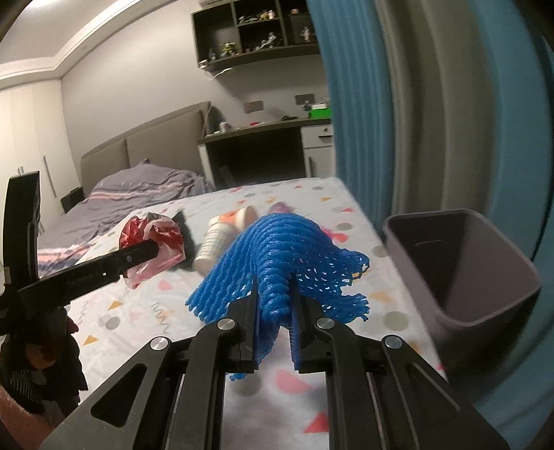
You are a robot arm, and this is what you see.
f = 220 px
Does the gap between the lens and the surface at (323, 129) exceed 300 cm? no
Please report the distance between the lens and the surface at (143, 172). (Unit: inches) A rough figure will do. 63 in
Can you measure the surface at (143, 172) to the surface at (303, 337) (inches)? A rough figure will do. 78 in
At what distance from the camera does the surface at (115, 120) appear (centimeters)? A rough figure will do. 179 cm
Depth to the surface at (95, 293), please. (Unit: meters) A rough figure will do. 0.32 m
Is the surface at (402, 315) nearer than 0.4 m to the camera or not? yes
